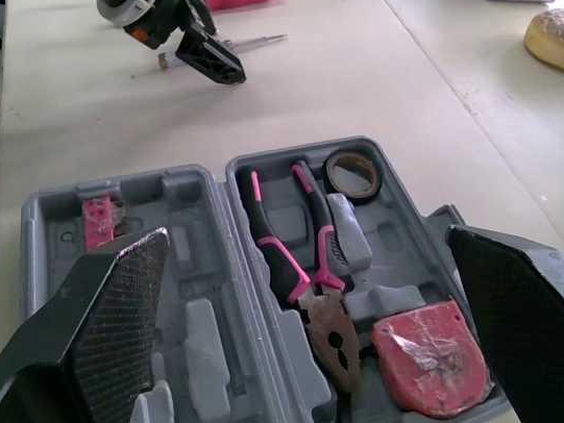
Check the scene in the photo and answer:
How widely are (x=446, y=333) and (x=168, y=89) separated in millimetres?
287

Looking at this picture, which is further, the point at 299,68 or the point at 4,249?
the point at 299,68

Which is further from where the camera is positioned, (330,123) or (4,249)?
(330,123)

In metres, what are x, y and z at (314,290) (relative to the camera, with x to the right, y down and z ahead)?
(0.020, 0.049, 0.257)

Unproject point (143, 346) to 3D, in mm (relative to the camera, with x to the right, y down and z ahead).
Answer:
(-28, 28, 83)

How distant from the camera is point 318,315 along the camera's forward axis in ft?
0.79

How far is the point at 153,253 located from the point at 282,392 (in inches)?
6.10

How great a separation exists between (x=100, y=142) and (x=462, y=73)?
35.5 centimetres

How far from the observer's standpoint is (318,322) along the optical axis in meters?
0.24

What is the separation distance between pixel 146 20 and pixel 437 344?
296 mm

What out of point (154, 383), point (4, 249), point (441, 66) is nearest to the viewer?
point (154, 383)

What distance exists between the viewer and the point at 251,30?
414 mm

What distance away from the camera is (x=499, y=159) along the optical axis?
1.177 ft

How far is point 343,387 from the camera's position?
0.721ft

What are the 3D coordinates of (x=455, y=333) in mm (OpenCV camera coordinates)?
(100, 71, 239)

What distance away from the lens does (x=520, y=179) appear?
34.9 centimetres

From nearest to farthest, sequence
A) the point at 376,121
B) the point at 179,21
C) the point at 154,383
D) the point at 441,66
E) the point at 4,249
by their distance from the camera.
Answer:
the point at 154,383
the point at 4,249
the point at 179,21
the point at 376,121
the point at 441,66

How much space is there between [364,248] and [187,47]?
0.20 m

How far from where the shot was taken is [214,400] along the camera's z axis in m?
0.21

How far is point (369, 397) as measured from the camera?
0.22m

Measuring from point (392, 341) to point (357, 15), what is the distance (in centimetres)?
37.0

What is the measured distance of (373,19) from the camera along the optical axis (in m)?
0.46
